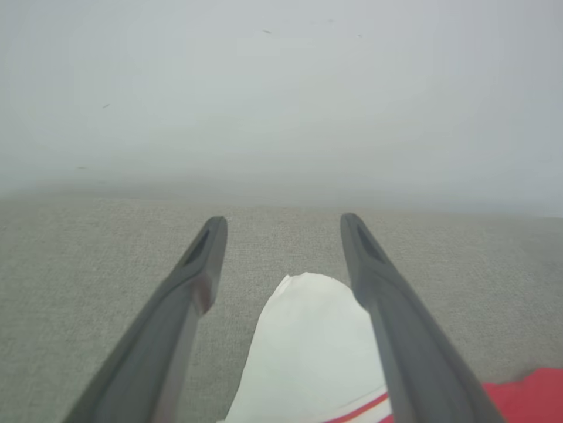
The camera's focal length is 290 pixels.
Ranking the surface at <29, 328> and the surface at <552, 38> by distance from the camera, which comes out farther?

the surface at <552, 38>

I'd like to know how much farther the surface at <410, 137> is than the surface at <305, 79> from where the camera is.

~7 centimeters

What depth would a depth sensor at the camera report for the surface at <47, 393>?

~19 centimeters

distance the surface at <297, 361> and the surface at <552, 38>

~53 centimeters

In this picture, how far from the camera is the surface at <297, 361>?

~22 centimeters

